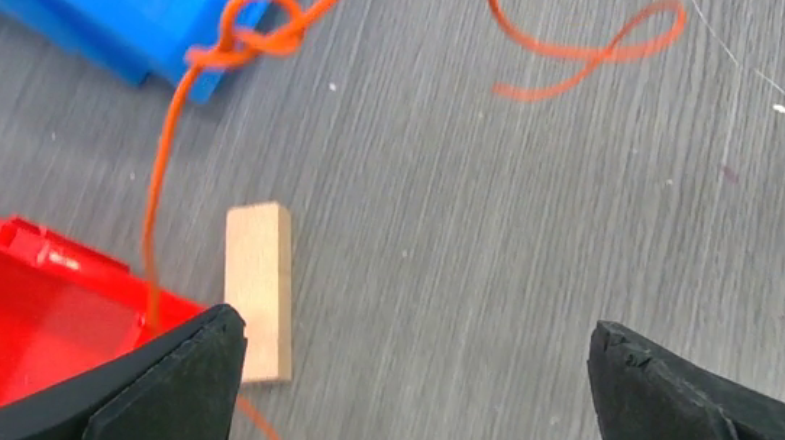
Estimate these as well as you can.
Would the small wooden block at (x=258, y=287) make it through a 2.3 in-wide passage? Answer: yes
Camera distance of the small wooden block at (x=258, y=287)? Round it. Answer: Around 26 cm.
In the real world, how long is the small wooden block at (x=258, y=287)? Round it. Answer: Looks like 8 cm.
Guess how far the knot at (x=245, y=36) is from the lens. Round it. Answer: It's 28 cm away.
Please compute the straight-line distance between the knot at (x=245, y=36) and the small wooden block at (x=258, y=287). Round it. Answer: It comes to 12 cm.
